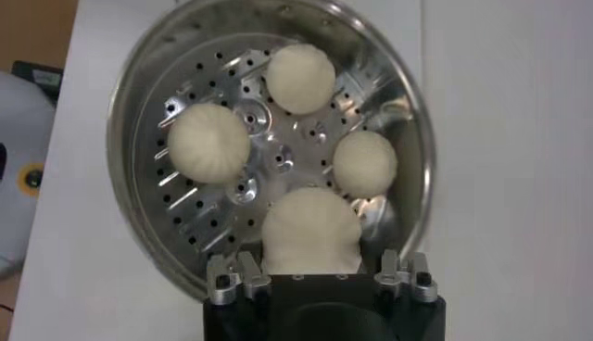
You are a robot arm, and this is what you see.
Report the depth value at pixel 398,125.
0.344 m.
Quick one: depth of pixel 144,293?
0.396 m.
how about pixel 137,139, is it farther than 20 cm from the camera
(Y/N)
Y.
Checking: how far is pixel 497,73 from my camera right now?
0.482 m.
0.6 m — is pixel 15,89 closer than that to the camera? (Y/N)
N.
